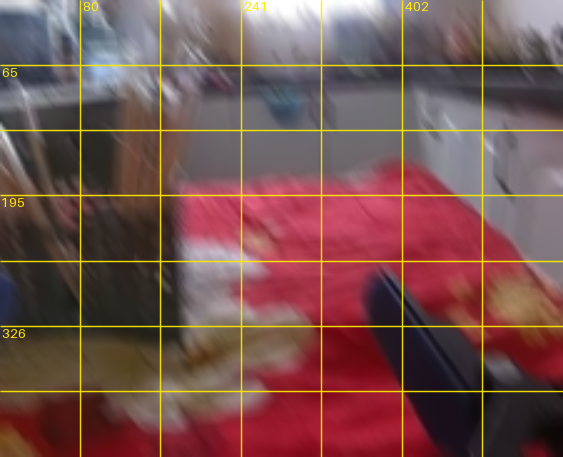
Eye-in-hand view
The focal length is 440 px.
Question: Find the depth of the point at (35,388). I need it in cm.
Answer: 23.9 cm

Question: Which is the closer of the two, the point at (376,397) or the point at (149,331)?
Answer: the point at (376,397)

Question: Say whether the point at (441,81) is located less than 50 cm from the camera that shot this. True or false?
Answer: false

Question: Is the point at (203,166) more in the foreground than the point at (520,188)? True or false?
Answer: false

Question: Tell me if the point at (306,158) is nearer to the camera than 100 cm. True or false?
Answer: false

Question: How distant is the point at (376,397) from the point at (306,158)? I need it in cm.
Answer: 179.7 cm

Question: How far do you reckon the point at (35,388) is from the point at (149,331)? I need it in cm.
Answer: 9.3 cm

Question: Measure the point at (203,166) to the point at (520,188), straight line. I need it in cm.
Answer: 162.2 cm

